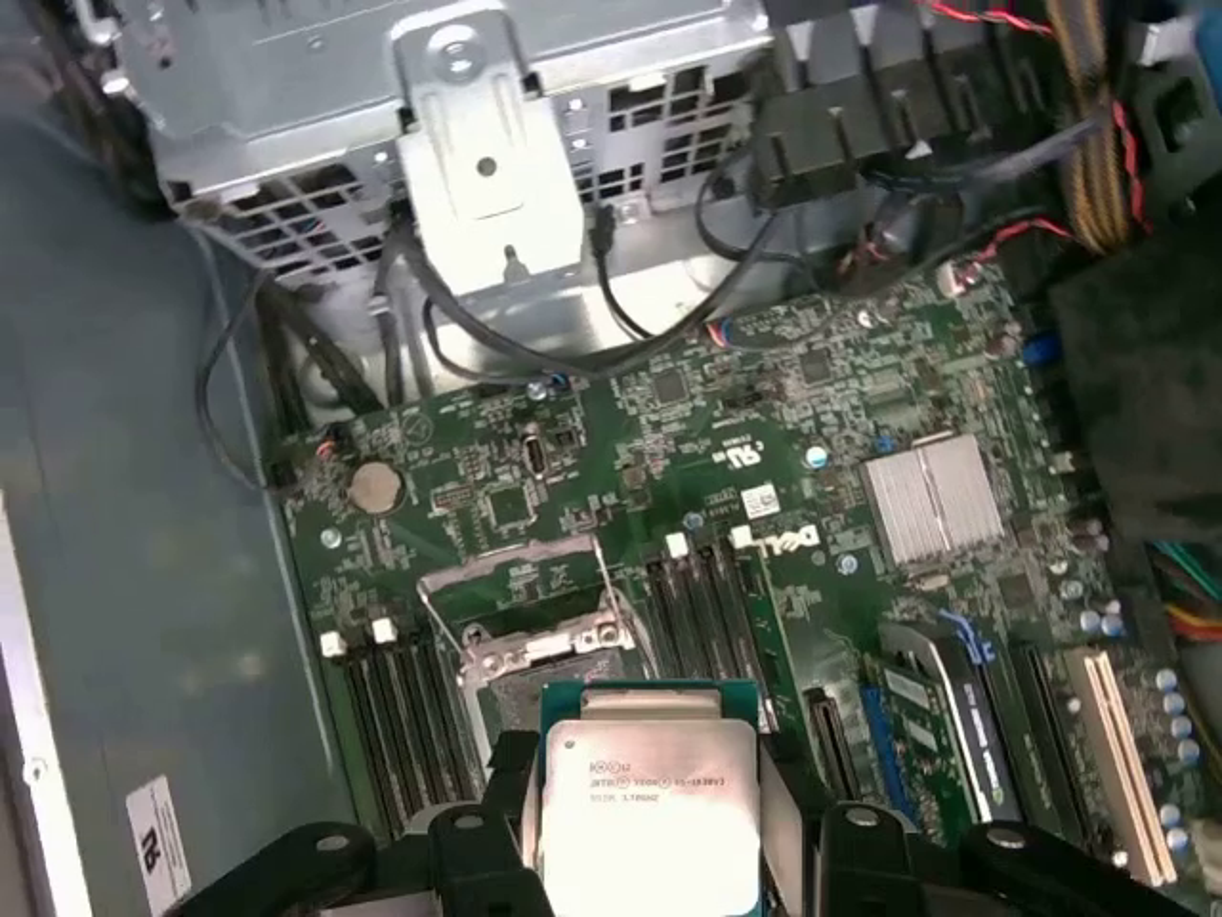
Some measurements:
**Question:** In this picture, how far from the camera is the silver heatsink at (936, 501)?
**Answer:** About 0.289 metres

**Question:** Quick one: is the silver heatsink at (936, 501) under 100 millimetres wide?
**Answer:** Yes

